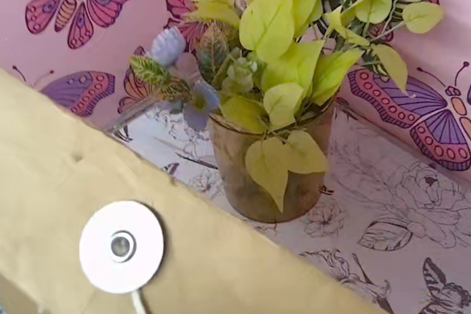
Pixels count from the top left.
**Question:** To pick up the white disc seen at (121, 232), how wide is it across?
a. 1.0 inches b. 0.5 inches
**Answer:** a.

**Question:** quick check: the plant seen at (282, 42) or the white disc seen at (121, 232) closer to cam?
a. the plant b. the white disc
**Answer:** b.

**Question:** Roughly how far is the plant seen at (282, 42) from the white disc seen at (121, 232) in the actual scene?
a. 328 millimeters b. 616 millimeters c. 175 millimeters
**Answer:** a.

